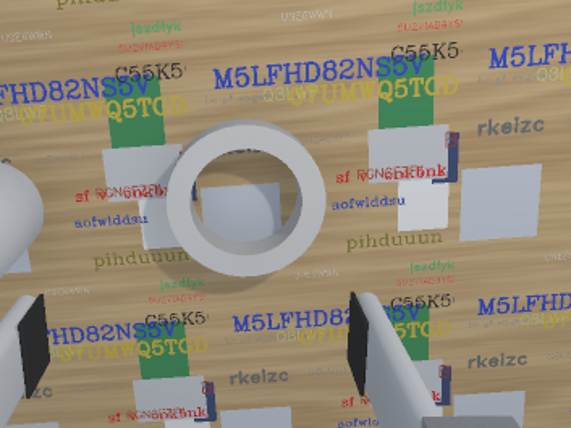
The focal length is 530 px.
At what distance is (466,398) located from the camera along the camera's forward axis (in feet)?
1.502

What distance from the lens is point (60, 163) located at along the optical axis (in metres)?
0.355

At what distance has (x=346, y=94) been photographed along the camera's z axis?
1.187 feet

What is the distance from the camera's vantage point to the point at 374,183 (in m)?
0.386

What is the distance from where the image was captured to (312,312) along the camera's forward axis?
0.416 metres

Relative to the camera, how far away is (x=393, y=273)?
1.354 ft

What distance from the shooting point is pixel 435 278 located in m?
0.418

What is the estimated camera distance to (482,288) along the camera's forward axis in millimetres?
425

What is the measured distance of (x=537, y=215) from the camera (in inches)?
16.12
